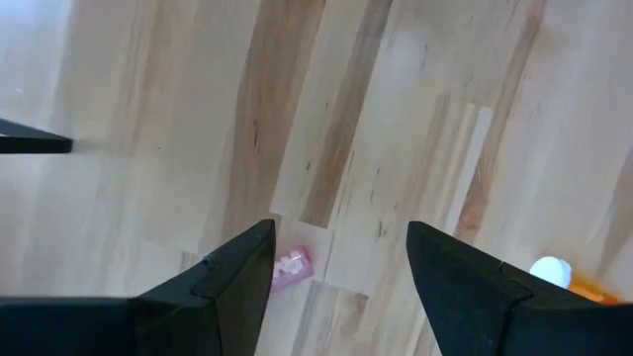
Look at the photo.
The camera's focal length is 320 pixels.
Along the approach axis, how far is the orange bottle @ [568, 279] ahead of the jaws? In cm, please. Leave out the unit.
8.7
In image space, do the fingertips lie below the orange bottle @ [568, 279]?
no
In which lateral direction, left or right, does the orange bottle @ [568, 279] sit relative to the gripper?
right
